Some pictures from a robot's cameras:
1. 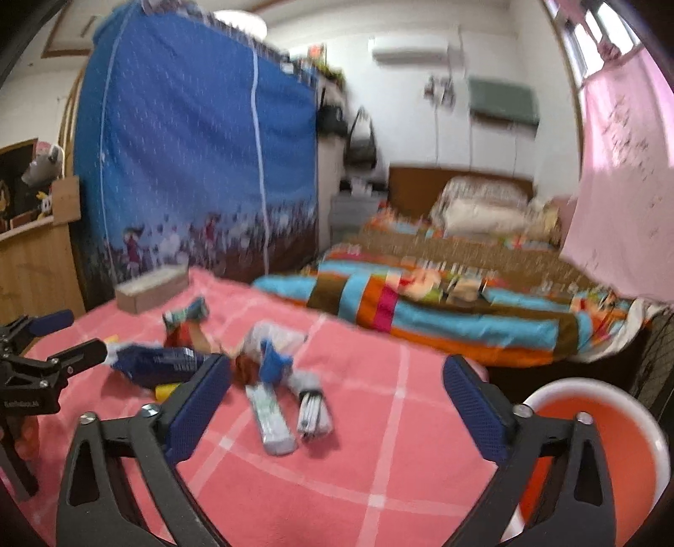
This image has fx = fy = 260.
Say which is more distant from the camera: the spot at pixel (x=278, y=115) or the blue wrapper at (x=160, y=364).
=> The spot at pixel (x=278, y=115)
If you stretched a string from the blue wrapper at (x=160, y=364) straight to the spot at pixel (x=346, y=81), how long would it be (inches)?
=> 115.8 in
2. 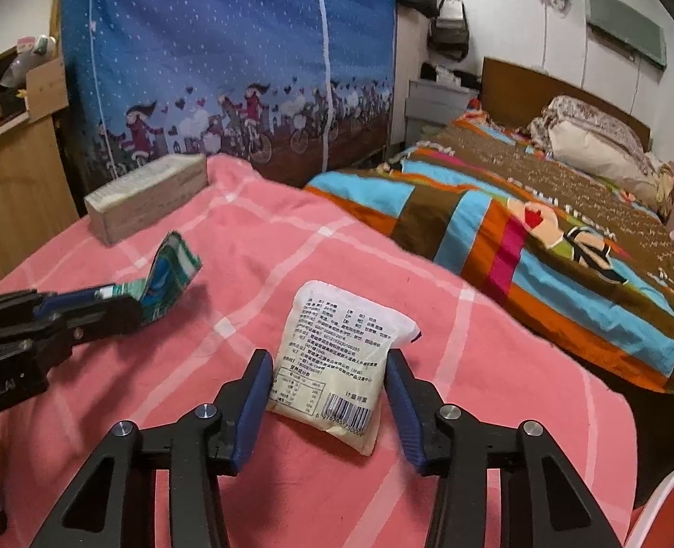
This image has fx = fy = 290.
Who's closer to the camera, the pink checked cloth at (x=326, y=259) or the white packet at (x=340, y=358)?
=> The white packet
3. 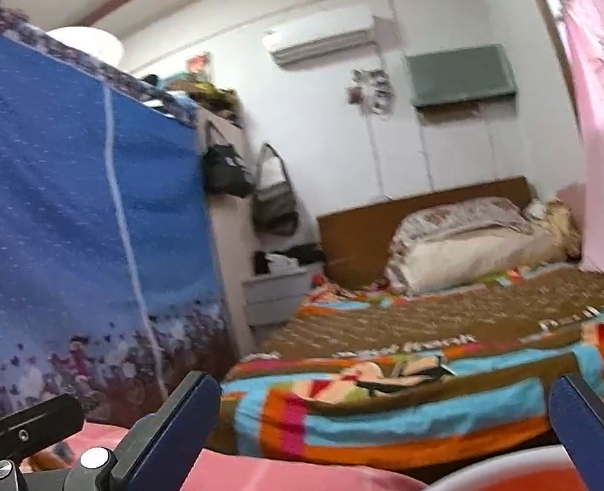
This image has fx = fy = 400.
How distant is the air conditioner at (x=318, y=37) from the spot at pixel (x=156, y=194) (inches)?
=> 66.7 in
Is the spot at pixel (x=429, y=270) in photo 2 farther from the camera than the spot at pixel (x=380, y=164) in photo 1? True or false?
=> False
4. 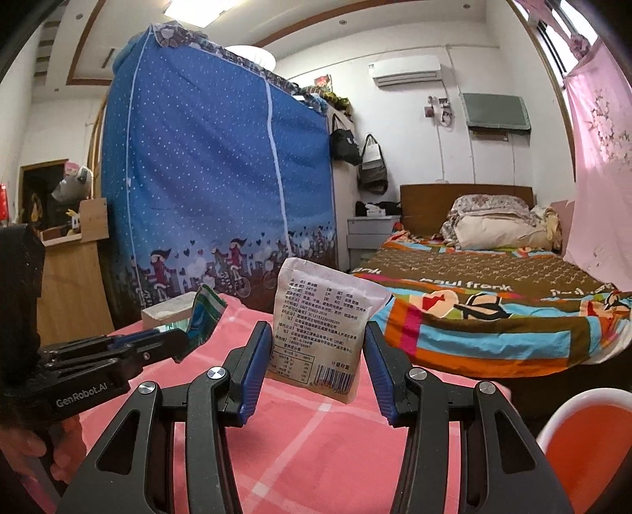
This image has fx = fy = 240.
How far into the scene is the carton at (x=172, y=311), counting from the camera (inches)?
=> 13.6 in
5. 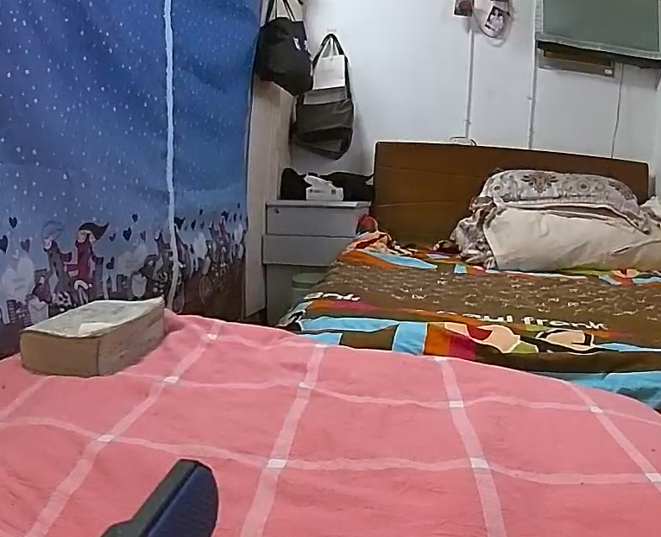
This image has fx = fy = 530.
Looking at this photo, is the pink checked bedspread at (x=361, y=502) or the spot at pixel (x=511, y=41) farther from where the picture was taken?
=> The spot at pixel (x=511, y=41)
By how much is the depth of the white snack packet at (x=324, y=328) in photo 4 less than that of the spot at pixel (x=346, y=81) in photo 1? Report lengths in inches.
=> 79.7 in
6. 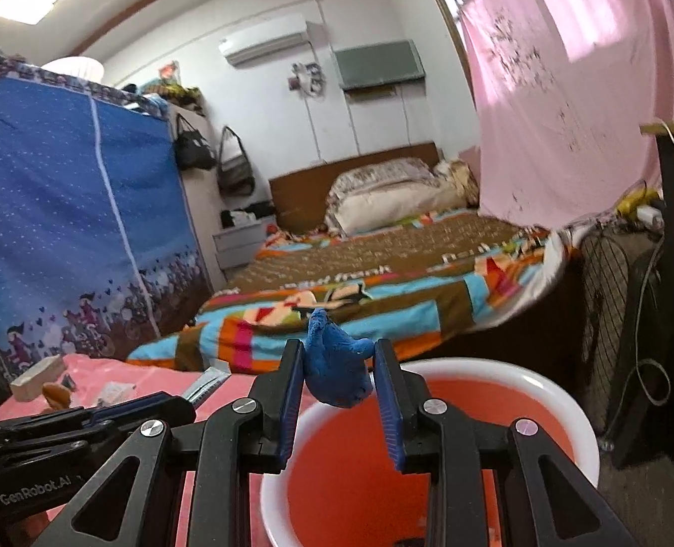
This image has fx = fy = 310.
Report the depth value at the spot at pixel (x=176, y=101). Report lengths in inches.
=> 78.6 in
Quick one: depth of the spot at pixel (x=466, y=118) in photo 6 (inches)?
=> 66.3 in
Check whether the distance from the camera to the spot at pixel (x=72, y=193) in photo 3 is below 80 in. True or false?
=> True
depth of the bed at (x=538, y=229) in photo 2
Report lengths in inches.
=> 15.3 in
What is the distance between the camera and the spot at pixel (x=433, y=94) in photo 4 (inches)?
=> 73.2 in
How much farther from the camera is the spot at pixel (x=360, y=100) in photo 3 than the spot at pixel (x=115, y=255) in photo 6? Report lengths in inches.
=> 60.3 in
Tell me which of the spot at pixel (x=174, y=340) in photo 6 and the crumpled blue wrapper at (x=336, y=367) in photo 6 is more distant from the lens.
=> The spot at pixel (x=174, y=340) in photo 6
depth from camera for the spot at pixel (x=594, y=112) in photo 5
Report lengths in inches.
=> 96.3 in
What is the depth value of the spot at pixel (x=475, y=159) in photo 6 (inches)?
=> 69.5 in
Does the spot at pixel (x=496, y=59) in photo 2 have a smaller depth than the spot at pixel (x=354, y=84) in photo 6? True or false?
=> True
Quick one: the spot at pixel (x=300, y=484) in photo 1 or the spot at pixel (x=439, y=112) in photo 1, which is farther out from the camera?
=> The spot at pixel (x=439, y=112) in photo 1
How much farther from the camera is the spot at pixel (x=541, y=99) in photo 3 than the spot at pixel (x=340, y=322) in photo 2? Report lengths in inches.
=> 67.3 in
